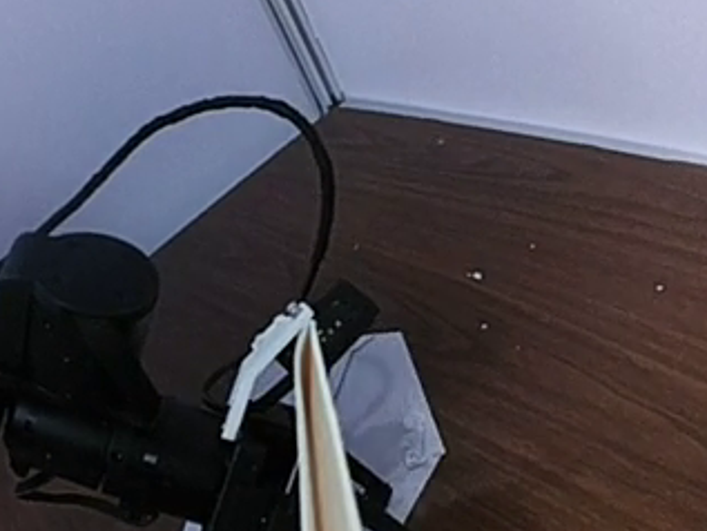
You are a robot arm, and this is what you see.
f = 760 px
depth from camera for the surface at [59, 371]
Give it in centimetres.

30.6

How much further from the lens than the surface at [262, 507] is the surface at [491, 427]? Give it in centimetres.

12.3

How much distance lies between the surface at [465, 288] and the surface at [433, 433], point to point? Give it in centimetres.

13.2

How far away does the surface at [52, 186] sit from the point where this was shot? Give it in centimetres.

74.6

